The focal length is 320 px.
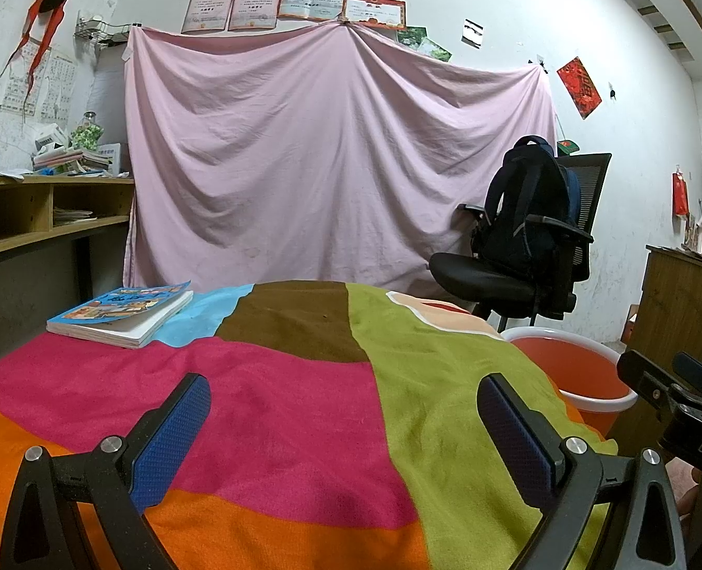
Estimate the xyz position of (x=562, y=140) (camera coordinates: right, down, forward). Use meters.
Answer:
(1.069, -0.722, 1.231)

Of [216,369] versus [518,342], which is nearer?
[216,369]

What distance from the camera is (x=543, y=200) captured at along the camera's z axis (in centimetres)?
78.8

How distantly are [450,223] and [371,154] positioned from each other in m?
0.420

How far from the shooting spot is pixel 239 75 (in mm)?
943

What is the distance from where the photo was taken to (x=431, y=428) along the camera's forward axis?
0.194 m

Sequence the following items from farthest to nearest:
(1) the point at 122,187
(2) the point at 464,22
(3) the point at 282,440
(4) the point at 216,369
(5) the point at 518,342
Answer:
(2) the point at 464,22, (1) the point at 122,187, (5) the point at 518,342, (4) the point at 216,369, (3) the point at 282,440

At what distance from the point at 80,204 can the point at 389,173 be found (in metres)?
1.146

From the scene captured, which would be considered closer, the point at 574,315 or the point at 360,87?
the point at 360,87

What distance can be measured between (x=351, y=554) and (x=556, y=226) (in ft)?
2.668

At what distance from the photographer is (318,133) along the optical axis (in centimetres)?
109.1

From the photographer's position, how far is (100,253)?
1039 mm

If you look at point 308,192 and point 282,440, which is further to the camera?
point 308,192

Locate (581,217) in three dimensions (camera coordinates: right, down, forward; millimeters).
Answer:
(721, -208, 793)

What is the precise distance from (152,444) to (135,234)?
45.71 inches

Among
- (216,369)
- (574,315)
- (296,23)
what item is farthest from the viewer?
(574,315)

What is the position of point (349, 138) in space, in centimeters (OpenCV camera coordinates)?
(-0.4, -55.3, 111.7)

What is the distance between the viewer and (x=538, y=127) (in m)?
1.187

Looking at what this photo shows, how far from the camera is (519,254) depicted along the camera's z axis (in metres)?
0.833

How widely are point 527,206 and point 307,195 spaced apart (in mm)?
755

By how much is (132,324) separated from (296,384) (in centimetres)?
21.2

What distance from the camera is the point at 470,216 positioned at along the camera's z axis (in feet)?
4.077

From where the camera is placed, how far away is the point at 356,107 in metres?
1.091
